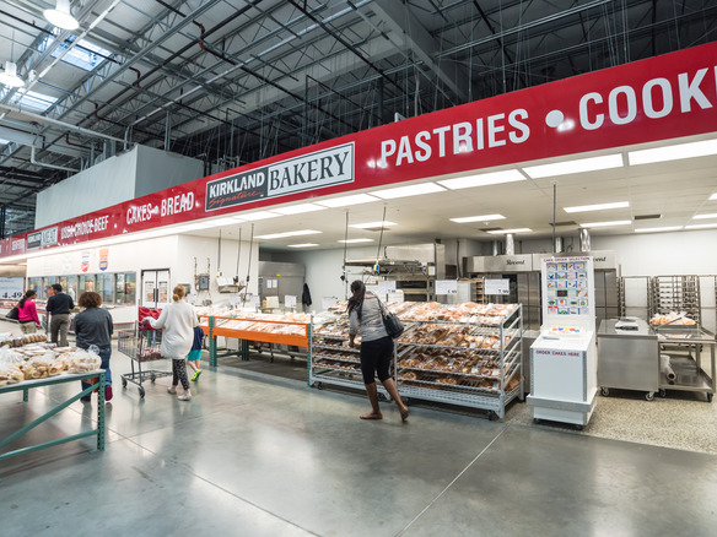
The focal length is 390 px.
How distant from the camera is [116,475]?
12.5 feet

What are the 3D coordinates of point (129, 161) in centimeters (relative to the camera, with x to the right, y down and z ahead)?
(-727, -347, 1360)

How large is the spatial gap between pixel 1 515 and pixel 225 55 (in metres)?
8.45

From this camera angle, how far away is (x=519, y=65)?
30.1ft

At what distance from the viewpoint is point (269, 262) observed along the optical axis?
15862mm

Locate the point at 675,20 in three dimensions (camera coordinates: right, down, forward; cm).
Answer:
(578, -452, 659)

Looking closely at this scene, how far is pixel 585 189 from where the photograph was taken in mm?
5567

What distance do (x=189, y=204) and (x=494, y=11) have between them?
7324 mm

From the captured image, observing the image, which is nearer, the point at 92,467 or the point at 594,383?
the point at 92,467

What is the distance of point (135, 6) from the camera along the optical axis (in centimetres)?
842

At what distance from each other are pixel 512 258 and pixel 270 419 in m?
7.99

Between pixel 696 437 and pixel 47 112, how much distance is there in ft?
58.2

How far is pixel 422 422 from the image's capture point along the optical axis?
487 centimetres

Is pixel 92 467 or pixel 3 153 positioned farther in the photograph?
pixel 3 153

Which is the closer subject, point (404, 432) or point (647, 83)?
point (647, 83)

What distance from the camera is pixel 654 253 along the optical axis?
10.9 meters

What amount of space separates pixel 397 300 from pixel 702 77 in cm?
503

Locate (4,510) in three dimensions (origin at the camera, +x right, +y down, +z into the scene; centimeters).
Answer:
(-266, 184, 330)

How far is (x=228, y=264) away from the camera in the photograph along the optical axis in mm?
11667

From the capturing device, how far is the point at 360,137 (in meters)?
5.65

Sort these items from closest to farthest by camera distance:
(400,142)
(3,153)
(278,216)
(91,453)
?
(91,453), (400,142), (278,216), (3,153)

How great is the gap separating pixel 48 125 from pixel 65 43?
20.6ft

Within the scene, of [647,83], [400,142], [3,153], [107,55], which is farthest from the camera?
[3,153]
